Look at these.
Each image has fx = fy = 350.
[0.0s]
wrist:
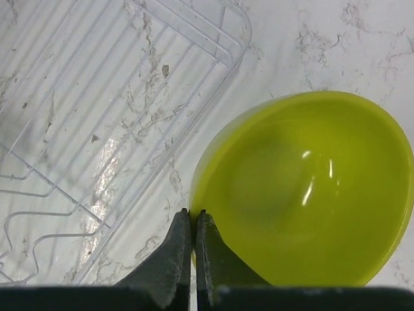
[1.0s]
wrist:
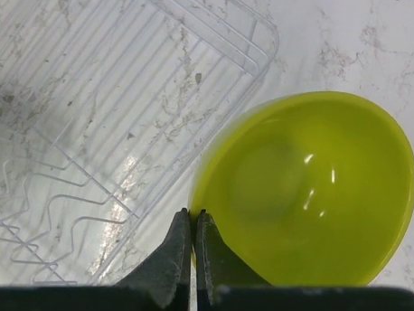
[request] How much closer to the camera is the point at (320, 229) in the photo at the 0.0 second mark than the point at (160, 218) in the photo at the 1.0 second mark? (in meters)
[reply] 0.195 metres
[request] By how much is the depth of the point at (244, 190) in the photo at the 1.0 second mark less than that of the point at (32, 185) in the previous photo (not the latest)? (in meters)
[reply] 0.175 metres
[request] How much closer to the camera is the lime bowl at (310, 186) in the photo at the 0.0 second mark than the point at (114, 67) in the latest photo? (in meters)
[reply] 0.211 metres
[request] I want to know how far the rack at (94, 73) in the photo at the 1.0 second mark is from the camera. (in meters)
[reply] around 0.414 metres
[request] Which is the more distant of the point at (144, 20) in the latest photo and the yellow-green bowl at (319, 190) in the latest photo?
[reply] the point at (144, 20) in the latest photo
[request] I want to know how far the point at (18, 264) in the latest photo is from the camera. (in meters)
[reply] around 0.411 metres
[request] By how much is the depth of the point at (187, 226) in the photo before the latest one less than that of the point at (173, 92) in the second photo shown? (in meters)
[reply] 0.275 metres
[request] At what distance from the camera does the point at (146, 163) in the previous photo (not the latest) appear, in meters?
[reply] around 0.361 metres
